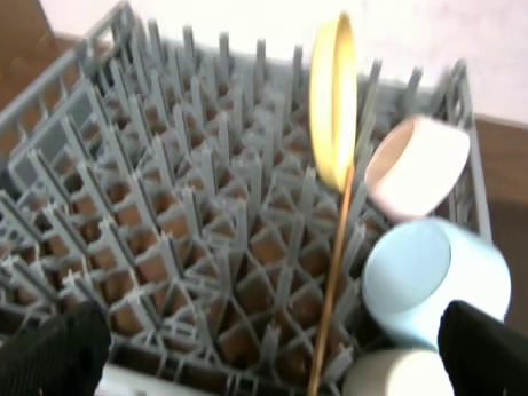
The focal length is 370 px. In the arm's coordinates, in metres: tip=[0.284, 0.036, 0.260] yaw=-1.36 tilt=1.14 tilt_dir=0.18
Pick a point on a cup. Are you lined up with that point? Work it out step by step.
Cup: pixel (434, 266)
Going straight down, the gripper lands: below the picture
Error right in the picture ≈ 0.136 m
Error up in the picture ≈ 0.102 m
Picture right, in the arm's axes = (cos(yaw), sin(yaw)) = (cos(-1.36), sin(-1.36)) = (0.209, -0.978)
Picture up, in the arm's axes = (-sin(yaw), cos(yaw)) = (0.978, 0.209)
Move = error right · picture right + error up · picture up = 0.136 · (0.209, -0.978) + 0.102 · (0.978, 0.209) = (0.128, -0.112) m
New position = tip + move = (0.284, 0.036) + (0.128, -0.112) = (0.412, -0.076) m
Distance to move = √(0.128² + (-0.112)²) = 0.170 m
Lined up (within 0.02 m)? 0.170 ≥ 0.02, so no
